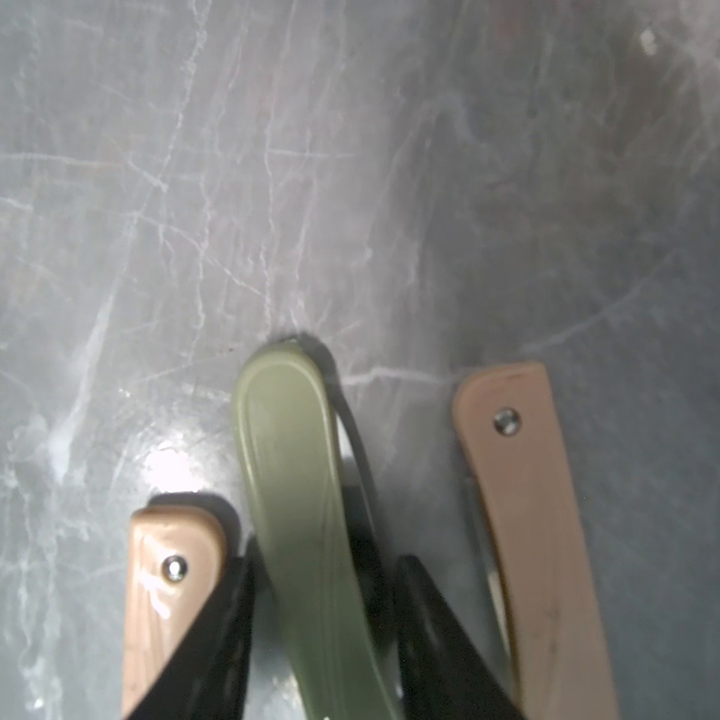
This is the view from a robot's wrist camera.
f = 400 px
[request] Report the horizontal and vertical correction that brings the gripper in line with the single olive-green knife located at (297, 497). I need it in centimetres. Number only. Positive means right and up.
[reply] [-0.3, 2.3]
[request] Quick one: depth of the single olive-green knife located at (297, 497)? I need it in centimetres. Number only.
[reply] 8.7
